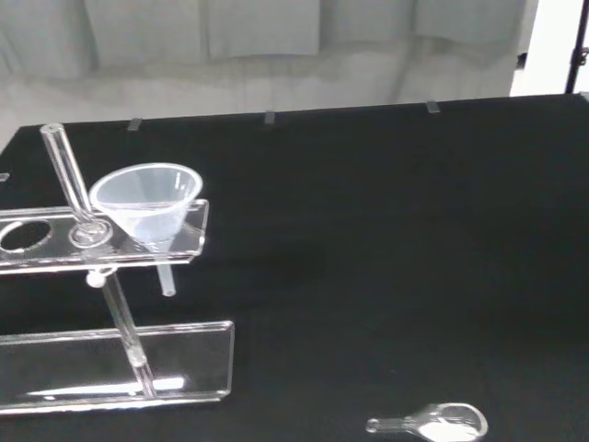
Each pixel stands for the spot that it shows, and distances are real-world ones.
Report the point-to-point distance between point (x=144, y=68) and point (x=24, y=40). Use a full sentence. Going straight from point (x=144, y=68) to point (x=24, y=40) covers 24.2cm.
I'm trying to figure out if point (x=352, y=383) or point (x=24, y=40) is closer to the camera. Which? Use a full sentence. Depth-wise, of point (x=352, y=383) and point (x=24, y=40), the nearer is point (x=352, y=383).
Who's farther from the camera here, point (x=366, y=142) or point (x=438, y=209)? Use a full sentence. Comparing how far point (x=366, y=142) and point (x=438, y=209) are from the camera, the farther is point (x=366, y=142).
Hey, which is nearer the camera, point (x=299, y=61) or point (x=204, y=246)? Use a full sentence. Of point (x=299, y=61) and point (x=204, y=246), the lower depth value goes to point (x=204, y=246).
Tell me if point (x=144, y=68) is beyond 300cm from the camera. Answer yes or no. no
Tell me how far it is between point (x=366, y=142) and point (x=204, y=246). Use a full sentence. The distance from point (x=366, y=142) to point (x=204, y=246) is 35.1cm.
